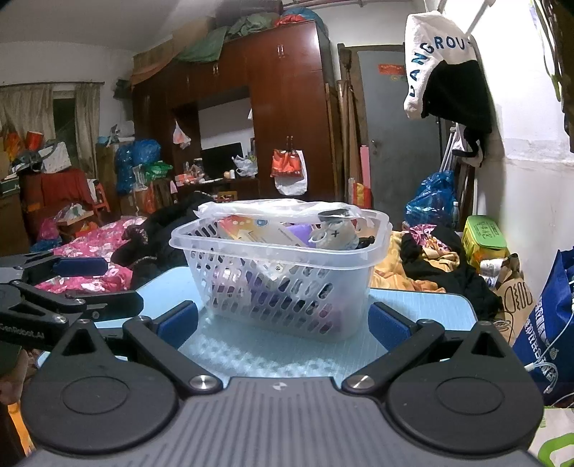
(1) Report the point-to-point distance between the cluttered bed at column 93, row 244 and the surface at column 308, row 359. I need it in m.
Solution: 1.85 metres.
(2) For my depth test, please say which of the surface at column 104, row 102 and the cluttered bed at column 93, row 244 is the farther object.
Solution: The surface at column 104, row 102.
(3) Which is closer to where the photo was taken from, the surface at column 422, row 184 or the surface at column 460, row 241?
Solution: The surface at column 460, row 241.
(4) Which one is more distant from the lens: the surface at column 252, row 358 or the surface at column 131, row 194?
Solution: The surface at column 131, row 194.
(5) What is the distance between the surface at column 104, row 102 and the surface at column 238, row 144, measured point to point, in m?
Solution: 2.31 metres.
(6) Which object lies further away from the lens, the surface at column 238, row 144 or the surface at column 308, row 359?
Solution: The surface at column 238, row 144.
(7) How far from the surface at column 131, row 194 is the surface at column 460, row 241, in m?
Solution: 3.34 metres.
